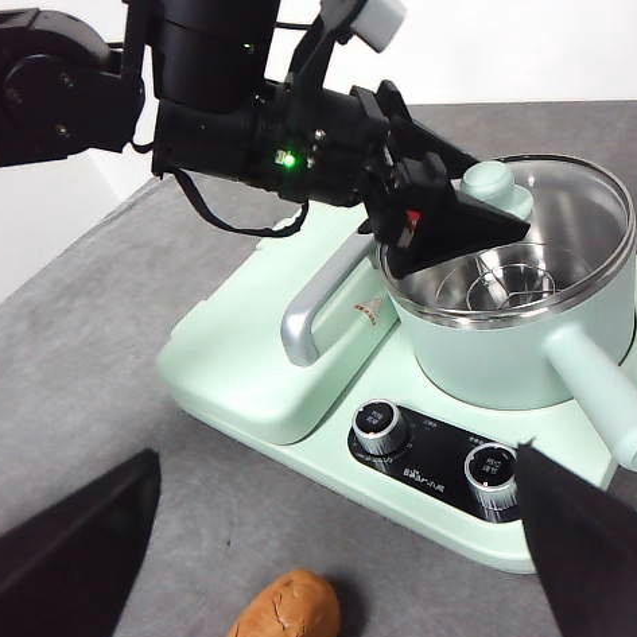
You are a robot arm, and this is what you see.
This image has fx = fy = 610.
gripper opening for the knob at column 377, row 423 (mm): 32
the knob at column 377, row 423 camera distance (mm): 401
camera-to-potato distance (mm): 363
